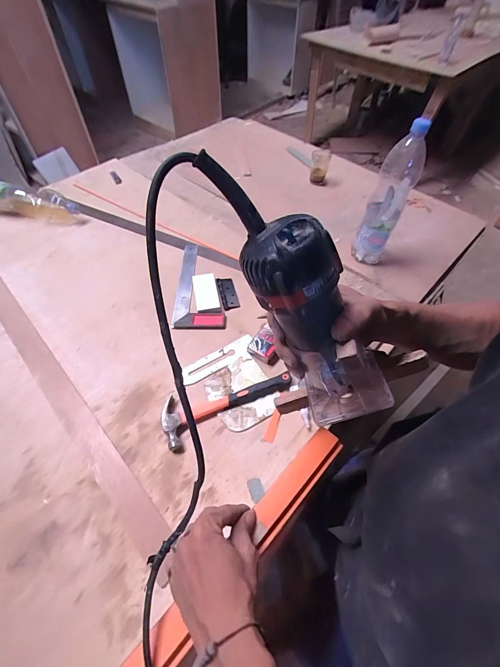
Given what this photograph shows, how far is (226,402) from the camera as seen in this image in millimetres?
618

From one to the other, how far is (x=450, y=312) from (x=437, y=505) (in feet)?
0.74

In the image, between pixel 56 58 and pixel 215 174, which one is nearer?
pixel 215 174

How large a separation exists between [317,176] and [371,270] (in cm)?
44.5

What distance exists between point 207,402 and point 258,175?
923 millimetres

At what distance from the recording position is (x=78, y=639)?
0.43 meters

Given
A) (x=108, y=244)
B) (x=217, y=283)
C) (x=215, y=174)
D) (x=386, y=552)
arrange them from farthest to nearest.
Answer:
(x=108, y=244), (x=217, y=283), (x=386, y=552), (x=215, y=174)

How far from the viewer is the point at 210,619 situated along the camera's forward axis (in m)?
0.27

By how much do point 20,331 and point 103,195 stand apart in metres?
0.58

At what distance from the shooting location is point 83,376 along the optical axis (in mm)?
663

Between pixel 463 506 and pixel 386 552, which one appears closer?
pixel 463 506

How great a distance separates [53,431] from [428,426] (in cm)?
62.2

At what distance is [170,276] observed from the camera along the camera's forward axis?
967 mm

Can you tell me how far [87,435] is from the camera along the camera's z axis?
0.58m

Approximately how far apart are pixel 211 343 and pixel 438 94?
222.4cm

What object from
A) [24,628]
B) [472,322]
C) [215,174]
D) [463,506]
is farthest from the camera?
[24,628]

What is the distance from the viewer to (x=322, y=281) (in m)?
0.24

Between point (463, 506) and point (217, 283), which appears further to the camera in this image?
point (217, 283)

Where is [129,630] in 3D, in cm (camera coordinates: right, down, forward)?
(-16.7, 41.3, 43.5)

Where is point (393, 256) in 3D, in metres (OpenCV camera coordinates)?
(0.409, -0.221, 0.891)

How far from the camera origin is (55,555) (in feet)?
1.59

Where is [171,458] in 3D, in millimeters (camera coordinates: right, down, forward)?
(-143, 228, 570)

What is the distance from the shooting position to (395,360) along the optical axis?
14.87 inches
